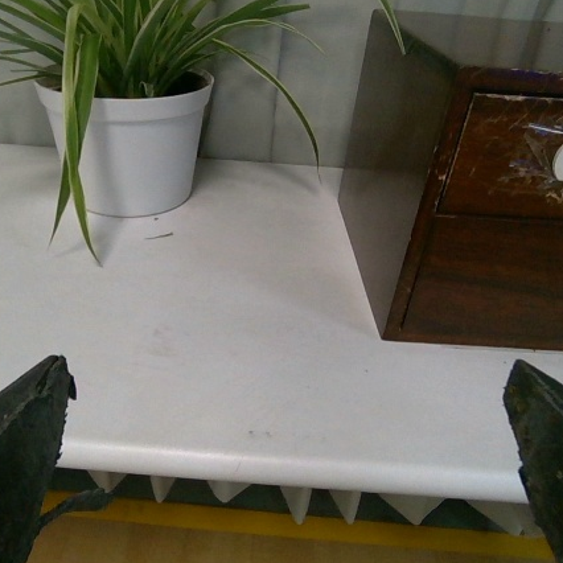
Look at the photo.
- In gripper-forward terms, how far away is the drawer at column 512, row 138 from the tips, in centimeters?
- About 24.0 cm, forward only.
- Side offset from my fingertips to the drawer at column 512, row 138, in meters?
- Looks like 0.160 m to the right.
